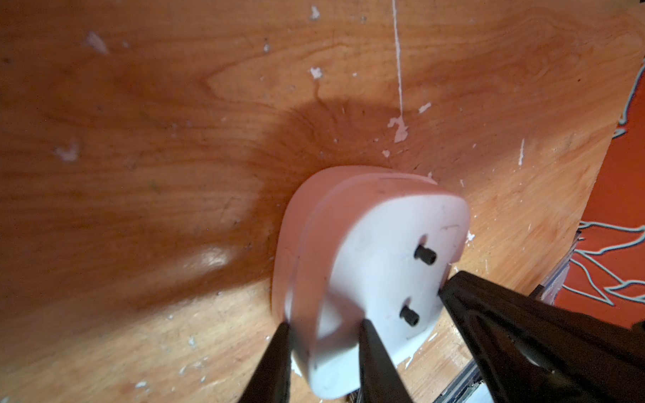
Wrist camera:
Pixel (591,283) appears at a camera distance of 593 mm.
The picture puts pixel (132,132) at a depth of 68 mm.
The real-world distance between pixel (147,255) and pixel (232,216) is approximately 29 mm.
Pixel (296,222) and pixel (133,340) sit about 70 mm from each other.
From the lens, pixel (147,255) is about 80 mm away.
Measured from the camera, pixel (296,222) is 94 mm away.
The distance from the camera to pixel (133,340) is 87 mm.
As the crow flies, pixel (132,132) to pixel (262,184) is 42 mm.
